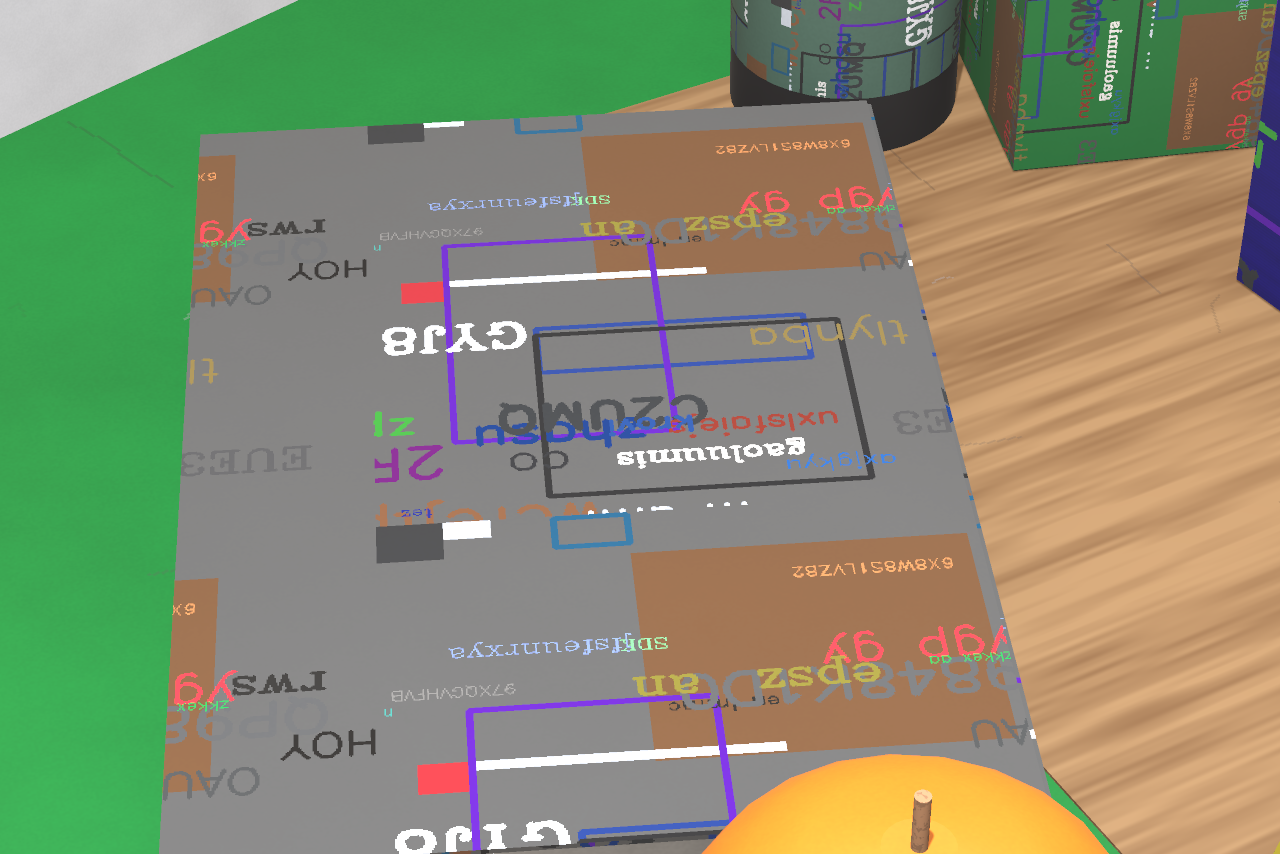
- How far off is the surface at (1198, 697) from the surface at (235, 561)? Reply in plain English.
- The distance is about 17.6 centimeters.
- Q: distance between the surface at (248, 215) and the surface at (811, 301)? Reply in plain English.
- That's roughly 12.0 centimeters.
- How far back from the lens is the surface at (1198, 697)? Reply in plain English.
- Maybe 53.8 centimeters.
